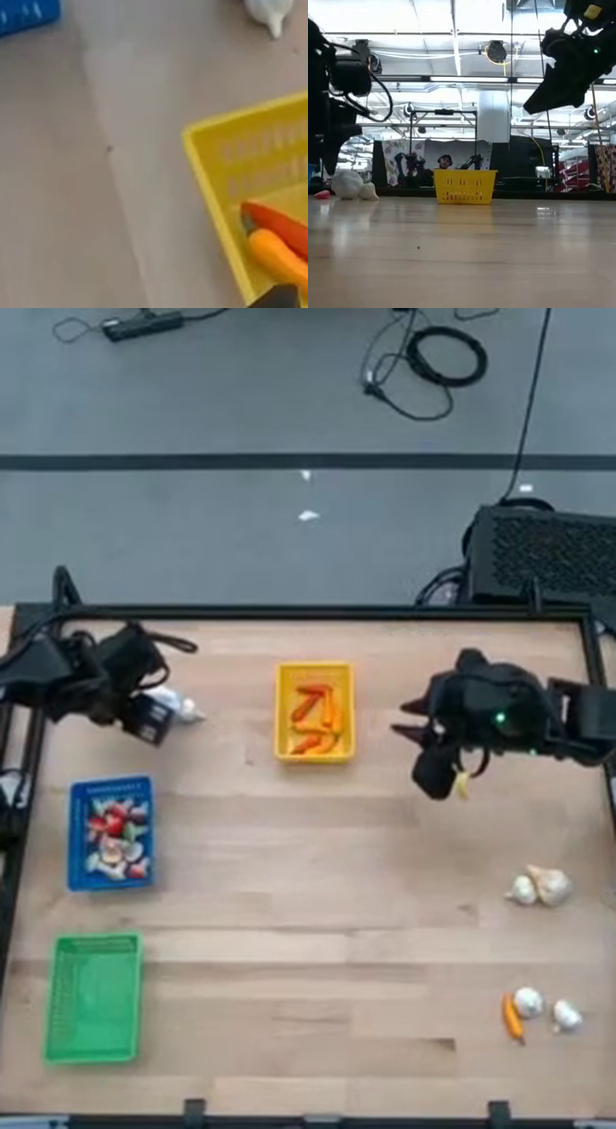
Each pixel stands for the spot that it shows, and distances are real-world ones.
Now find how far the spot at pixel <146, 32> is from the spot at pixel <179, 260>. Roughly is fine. 7 inches
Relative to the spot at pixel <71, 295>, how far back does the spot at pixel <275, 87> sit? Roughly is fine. 3 inches
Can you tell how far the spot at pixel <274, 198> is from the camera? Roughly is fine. 12 inches
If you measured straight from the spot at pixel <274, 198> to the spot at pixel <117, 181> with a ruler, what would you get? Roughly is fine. 3 inches
